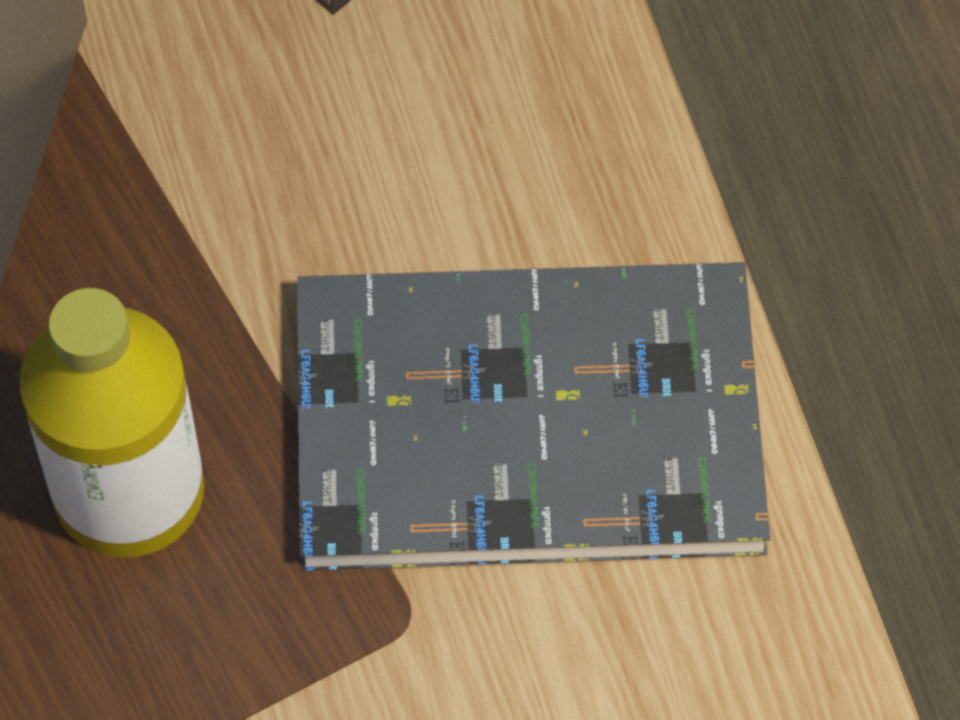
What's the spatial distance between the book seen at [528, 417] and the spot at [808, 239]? 0.45m.
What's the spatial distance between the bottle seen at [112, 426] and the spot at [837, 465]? 0.68m.
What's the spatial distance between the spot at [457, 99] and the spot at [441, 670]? 0.29m.
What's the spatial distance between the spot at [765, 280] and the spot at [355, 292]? 0.56m.
